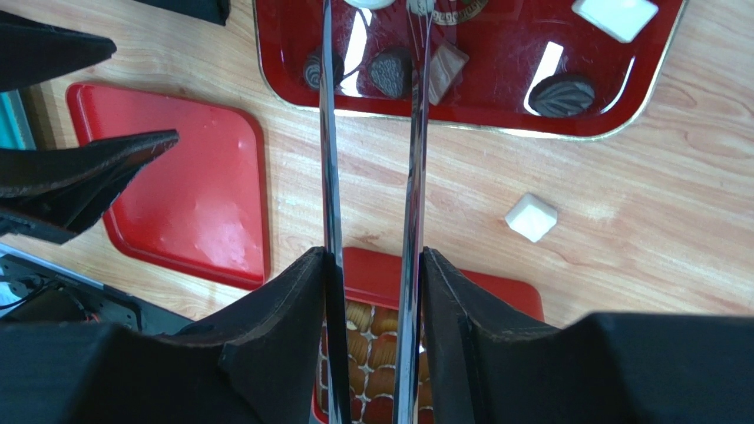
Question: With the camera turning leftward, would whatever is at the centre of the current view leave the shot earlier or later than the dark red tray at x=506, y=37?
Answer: Later.

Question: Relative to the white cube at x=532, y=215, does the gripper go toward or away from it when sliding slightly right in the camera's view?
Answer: Toward.

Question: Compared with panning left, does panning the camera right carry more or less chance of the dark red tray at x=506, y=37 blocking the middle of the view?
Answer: More.

